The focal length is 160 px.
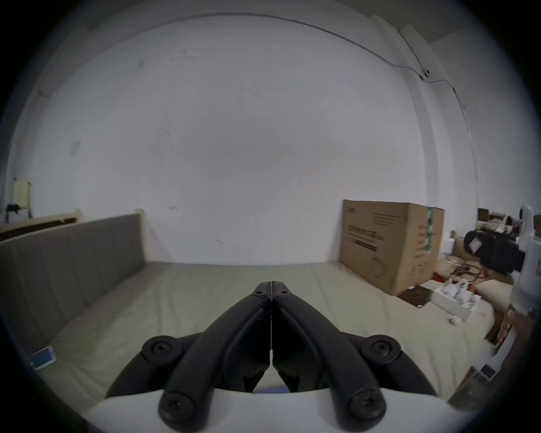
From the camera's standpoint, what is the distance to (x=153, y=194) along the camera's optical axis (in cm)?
94.1

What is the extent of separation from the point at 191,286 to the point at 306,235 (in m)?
0.837

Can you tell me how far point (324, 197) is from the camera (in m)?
1.157

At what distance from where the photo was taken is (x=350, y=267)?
3.424ft

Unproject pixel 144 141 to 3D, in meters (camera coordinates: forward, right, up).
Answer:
(0.874, -0.958, 0.575)

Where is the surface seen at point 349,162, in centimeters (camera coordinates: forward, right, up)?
(116.2, 64.3, 44.7)

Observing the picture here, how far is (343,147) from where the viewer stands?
3.735 ft

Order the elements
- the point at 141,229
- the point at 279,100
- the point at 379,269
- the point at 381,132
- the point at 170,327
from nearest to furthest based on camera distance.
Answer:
1. the point at 170,327
2. the point at 379,269
3. the point at 141,229
4. the point at 279,100
5. the point at 381,132

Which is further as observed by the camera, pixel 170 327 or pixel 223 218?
pixel 223 218

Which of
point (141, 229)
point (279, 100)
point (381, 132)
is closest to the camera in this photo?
point (141, 229)

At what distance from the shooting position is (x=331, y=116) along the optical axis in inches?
43.07

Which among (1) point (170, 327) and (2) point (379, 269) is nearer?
(1) point (170, 327)

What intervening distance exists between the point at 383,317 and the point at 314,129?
126.2cm

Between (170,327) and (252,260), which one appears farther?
(252,260)

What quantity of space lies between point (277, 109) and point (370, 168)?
92.9 cm

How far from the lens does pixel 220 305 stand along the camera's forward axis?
23.69 inches

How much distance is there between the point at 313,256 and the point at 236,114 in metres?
1.213

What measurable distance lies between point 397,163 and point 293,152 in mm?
1160

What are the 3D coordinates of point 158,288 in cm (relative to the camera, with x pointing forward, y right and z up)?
(64.5, -57.9, -36.7)

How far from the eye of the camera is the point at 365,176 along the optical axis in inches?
47.19

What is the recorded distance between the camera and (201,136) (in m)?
0.958

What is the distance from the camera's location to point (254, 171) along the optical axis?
1051 mm

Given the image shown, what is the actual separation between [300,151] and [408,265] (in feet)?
3.332
